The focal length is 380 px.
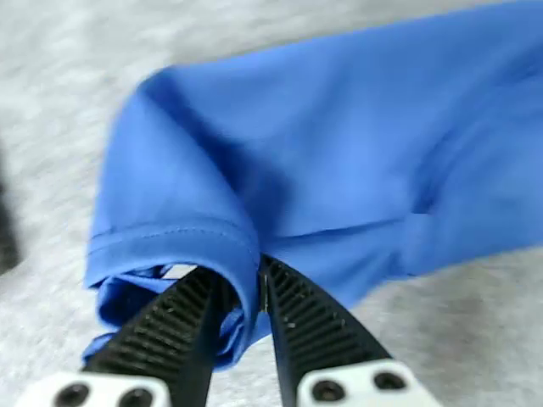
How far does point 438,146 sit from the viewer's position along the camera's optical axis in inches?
7.46

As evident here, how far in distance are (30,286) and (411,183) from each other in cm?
23.3

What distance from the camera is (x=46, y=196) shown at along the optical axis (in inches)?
8.72

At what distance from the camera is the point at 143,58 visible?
0.194 metres

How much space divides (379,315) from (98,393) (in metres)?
0.201

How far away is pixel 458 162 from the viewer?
7.51 inches

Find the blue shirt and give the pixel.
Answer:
(339, 153)

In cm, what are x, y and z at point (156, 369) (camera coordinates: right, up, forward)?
(-2.2, -3.5, 8.1)

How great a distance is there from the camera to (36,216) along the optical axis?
0.741 feet

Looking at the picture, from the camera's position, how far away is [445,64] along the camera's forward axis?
0.580ft

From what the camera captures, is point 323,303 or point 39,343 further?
point 39,343

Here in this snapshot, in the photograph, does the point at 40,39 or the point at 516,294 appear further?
the point at 516,294

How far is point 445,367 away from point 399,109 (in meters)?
0.173

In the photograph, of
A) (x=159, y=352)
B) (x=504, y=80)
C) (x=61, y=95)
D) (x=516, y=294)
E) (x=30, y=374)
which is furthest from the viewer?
(x=30, y=374)

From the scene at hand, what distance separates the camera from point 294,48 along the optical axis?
0.174 metres

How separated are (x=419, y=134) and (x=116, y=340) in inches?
6.31

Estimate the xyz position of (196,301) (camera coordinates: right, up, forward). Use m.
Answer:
(-0.017, -0.027, 0.103)

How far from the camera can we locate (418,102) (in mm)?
182
